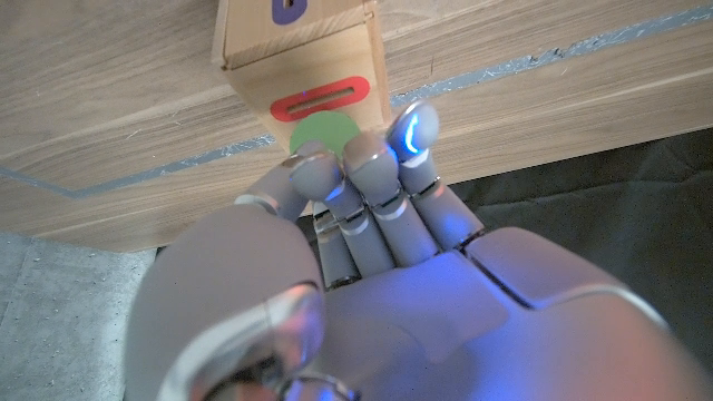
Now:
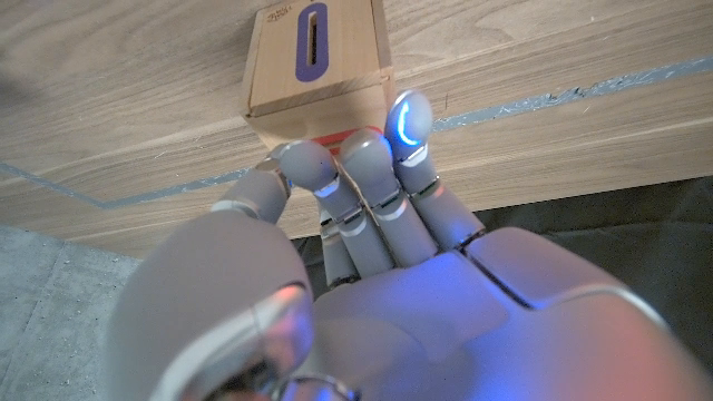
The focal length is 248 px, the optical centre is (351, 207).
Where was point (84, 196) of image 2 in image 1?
[50, 184]
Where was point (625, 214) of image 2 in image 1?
[595, 177]
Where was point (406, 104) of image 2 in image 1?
moved
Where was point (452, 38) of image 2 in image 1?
out of view
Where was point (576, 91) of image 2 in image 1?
[555, 52]
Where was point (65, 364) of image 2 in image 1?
[47, 366]
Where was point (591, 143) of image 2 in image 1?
[567, 106]
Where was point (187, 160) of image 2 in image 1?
[164, 139]
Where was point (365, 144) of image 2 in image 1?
moved
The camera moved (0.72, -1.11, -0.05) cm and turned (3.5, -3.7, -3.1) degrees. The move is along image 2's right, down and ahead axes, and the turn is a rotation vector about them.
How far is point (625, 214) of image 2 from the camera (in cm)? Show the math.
Same point in image 1: (595, 177)
Lens distortion: small
Corrected for the turn = (595, 177) rotated by (-3.5, 3.7, 3.1) degrees = (629, 205)
Disparity in y = 205 - 214 = -9 px, too small to triangulate
Depth by eye ≈ 44.6 cm
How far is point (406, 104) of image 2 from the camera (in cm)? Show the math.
Same point in image 1: it moved, so can't triangulate
Depth by eye ≈ 7.8 cm
